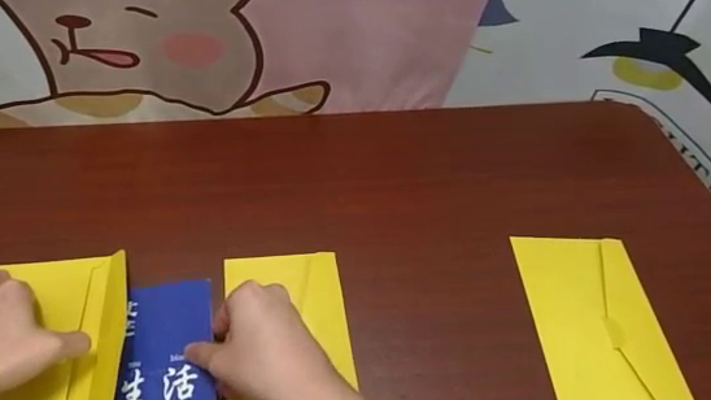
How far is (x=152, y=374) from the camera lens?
0.535 meters

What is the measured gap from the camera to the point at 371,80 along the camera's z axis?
2.403 ft

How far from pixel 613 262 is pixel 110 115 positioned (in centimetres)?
57.6

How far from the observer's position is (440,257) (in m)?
0.646

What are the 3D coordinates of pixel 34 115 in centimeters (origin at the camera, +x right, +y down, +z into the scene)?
(-38.5, -10.8, 68.2)

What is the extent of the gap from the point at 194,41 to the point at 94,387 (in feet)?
1.228

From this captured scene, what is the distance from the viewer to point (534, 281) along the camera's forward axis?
0.638 meters

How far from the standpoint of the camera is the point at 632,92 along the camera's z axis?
80.2 centimetres

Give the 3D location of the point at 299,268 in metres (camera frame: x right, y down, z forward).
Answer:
(-0.056, 0.071, 0.607)

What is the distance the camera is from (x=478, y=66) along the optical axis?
74.1 cm

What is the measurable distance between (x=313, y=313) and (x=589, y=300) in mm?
256

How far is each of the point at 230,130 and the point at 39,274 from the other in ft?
0.941

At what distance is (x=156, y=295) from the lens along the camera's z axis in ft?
1.898

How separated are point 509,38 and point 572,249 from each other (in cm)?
26.1

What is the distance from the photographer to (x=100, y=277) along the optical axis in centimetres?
57.7

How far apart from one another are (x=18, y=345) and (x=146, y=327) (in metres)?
0.128

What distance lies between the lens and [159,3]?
574 mm

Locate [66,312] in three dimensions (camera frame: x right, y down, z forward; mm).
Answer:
(-263, 113, 551)
